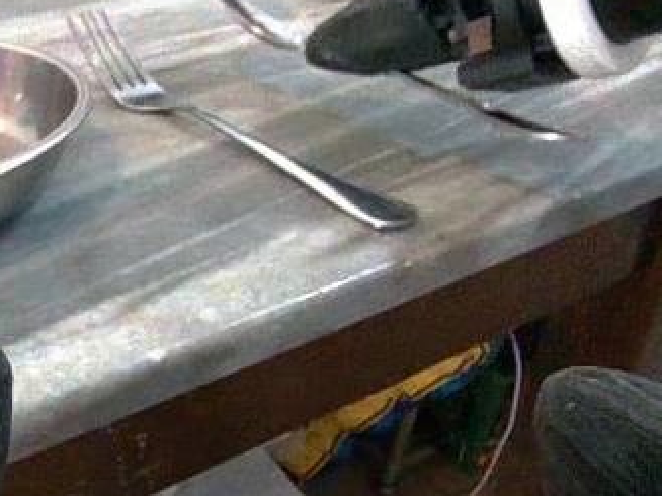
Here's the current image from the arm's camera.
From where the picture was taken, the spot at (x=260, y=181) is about 29.9 centimeters away.
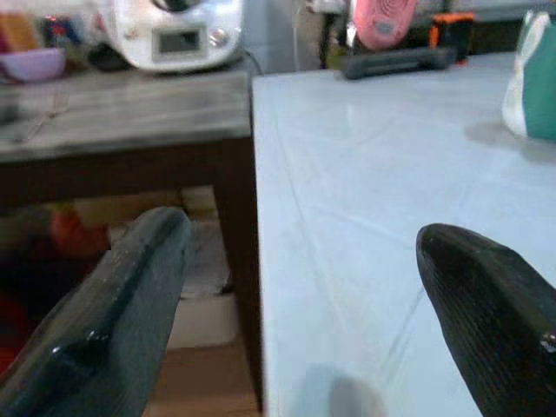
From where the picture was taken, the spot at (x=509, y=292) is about 6.5 centimeters away.
